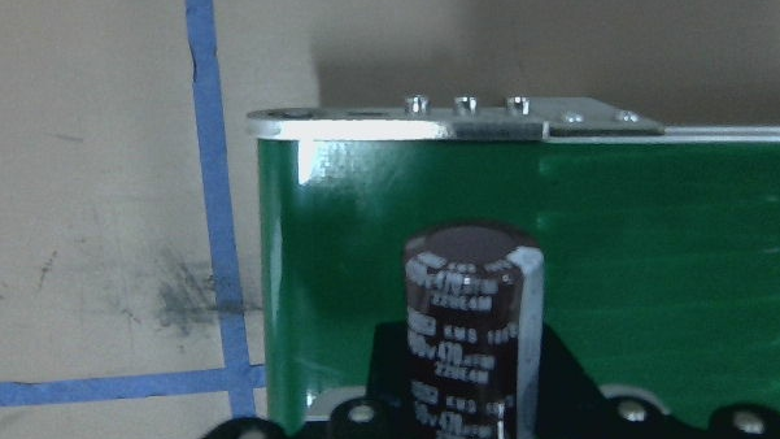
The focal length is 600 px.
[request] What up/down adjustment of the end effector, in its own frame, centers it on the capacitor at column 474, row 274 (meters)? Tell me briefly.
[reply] 0.034 meters up.
